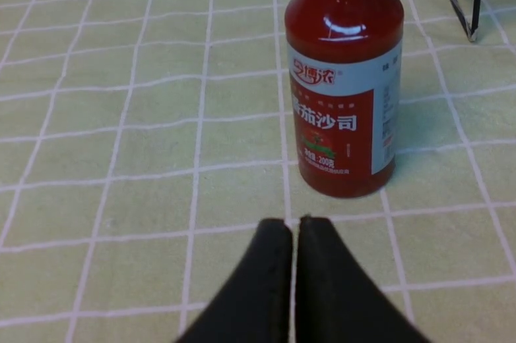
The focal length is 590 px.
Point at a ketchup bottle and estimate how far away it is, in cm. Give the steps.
Position in the image: (344, 14)
Edge pixels: (286, 33), (402, 33)
Span in the image = 402 - 286 = 116 px
True span ≈ 4.7 cm
Depth = focal length · true span / span in the image = 590 · 4.7 / 116 = 23.9 cm
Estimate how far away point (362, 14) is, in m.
0.232
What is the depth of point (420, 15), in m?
0.403
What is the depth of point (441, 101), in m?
0.339
